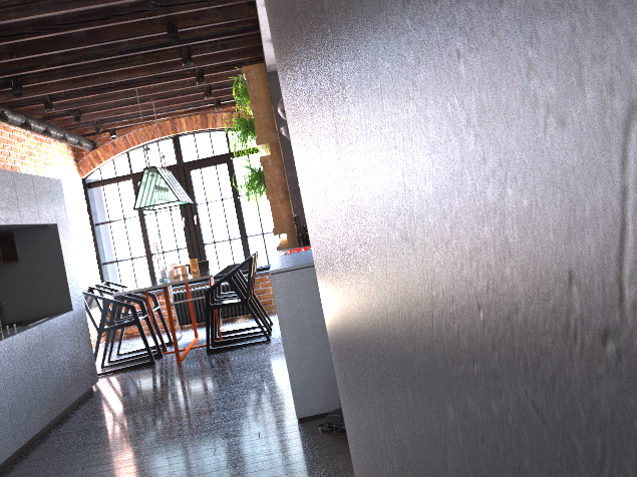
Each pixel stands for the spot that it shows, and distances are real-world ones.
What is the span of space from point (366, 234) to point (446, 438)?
0.23 meters

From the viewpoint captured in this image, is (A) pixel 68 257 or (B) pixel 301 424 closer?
(B) pixel 301 424

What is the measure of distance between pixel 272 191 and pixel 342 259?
7.07 m

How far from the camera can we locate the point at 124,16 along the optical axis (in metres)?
5.92

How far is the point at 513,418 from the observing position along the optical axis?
236 millimetres

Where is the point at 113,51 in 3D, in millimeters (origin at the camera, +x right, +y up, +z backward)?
(-1600, 1465, -6946)

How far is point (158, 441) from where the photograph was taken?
16.9 ft

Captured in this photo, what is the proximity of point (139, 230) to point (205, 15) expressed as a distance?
42.0 metres

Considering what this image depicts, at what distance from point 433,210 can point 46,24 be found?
6073 millimetres

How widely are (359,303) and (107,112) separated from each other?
31.6 feet

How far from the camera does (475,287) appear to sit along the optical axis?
0.82 ft

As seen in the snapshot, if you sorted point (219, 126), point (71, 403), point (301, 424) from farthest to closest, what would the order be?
point (219, 126), point (71, 403), point (301, 424)

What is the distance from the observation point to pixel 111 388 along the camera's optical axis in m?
7.49

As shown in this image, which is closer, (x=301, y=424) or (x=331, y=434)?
(x=331, y=434)

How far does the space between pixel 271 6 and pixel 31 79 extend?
596 centimetres

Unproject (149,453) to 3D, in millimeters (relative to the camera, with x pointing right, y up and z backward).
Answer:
(-906, -1157, -4901)

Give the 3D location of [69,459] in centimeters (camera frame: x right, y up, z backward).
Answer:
(-140, -124, -515)

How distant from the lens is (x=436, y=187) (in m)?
0.28

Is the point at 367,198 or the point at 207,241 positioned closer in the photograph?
the point at 367,198

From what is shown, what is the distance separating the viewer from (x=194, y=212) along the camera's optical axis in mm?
11386

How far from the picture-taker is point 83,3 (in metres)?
5.40

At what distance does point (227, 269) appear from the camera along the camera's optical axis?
11.3 meters

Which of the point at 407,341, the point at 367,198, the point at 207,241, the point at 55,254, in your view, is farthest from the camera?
the point at 207,241
